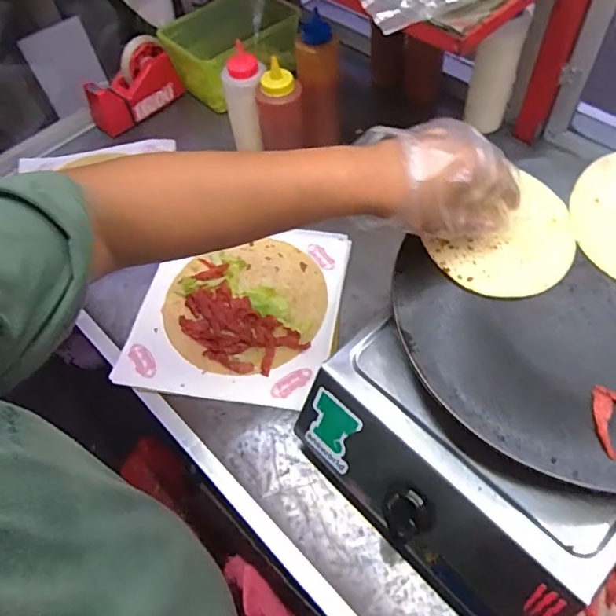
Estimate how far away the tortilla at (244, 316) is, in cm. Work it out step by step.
Endpoints: (162, 306), (327, 306)
Real size ≈ 21.0 cm
Apparent size = 327 - 162 = 165 px
Focal length ≈ 520 px
Distance from the camera = focal length · real size / apparent size = 520 · 21.0 / 165 = 66.2 cm
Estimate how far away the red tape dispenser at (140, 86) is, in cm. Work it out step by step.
Endpoints: (89, 112), (171, 61)
Real size ≈ 16.2 cm
Apparent size = √((171 - 89)² + (112 - 61)²) = 97 px
Distance from the camera = focal length · real size / apparent size = 520 · 16.2 / 97 = 86.8 cm
